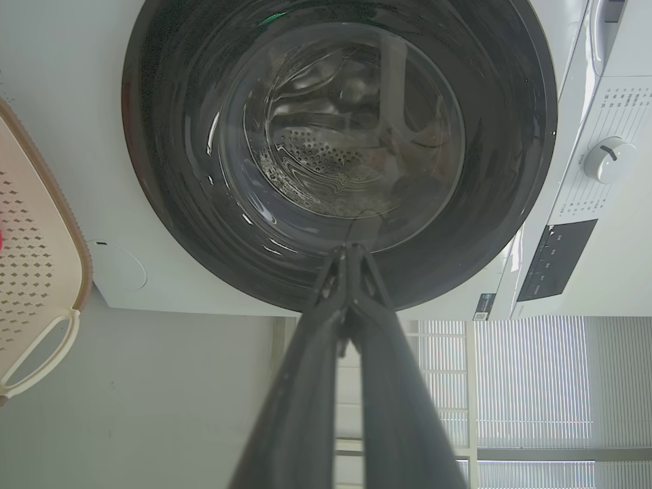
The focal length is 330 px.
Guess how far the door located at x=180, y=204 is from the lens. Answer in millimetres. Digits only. 455
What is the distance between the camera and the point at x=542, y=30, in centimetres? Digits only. 29.8
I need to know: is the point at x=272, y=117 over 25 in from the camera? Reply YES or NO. NO
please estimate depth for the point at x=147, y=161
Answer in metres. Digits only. 0.427
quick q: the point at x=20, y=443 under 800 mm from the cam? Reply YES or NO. YES
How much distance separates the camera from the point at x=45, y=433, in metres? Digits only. 0.578
